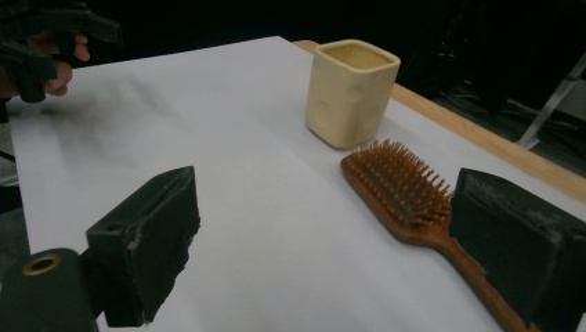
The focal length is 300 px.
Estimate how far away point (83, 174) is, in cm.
31.6
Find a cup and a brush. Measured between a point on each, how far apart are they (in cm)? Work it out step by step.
Cup: pixel (351, 90), depth ≈ 32.4 cm
Brush: pixel (407, 190), depth ≈ 29.5 cm
Difference across the image ≈ 11.6 cm
Depth difference = 32.4 − 29.5 = 2.9 cm
Distance = √(difference across the image² + depth difference²) = √(11.6² + 2.9²) = 12.0 cm
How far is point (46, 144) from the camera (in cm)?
34.9
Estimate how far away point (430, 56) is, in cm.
156.8
